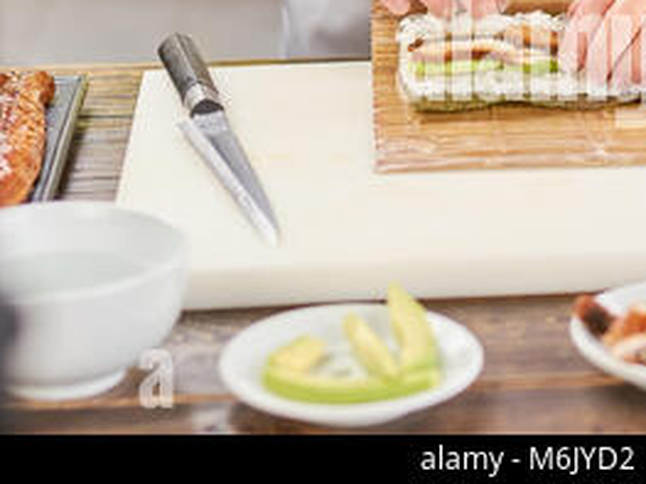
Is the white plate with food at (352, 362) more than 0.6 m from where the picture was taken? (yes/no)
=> Yes
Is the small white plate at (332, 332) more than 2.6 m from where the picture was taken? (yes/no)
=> No
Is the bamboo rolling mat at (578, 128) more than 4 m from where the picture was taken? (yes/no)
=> No
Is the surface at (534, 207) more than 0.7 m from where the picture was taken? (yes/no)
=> Yes
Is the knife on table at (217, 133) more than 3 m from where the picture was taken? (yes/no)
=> No
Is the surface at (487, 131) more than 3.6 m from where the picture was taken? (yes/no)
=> No
